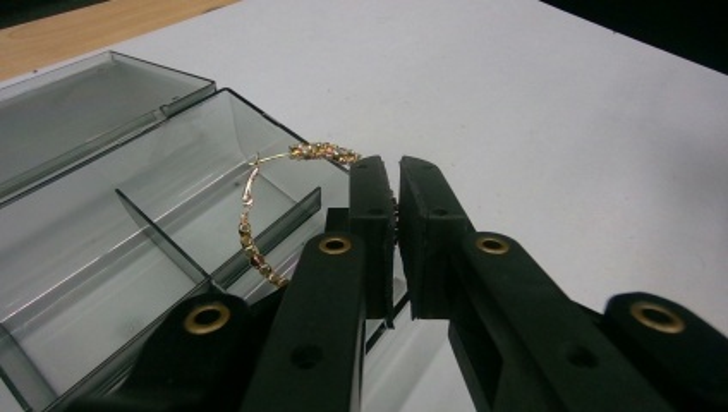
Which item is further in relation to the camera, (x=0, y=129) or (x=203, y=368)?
(x=0, y=129)

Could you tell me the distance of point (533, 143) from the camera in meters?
0.246

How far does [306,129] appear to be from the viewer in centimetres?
23.1

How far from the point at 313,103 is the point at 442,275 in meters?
0.190

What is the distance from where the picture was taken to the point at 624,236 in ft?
0.679

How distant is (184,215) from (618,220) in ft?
0.777

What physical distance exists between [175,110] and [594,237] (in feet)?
0.729

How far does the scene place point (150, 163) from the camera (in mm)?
167

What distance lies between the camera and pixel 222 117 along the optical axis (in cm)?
17.9

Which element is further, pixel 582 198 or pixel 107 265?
pixel 582 198

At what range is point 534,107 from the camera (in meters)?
0.272

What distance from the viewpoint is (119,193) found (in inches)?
6.13

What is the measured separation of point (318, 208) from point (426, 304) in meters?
0.103

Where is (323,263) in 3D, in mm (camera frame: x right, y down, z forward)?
(-8, 11, 71)

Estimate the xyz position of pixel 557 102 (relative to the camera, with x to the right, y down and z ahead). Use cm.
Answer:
(14.5, -7.8, 27.9)

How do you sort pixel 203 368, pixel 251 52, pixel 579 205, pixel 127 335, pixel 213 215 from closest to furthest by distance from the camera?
pixel 203 368
pixel 127 335
pixel 213 215
pixel 579 205
pixel 251 52

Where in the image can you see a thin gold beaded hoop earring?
(258, 224)

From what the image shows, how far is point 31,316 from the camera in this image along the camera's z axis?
144 mm
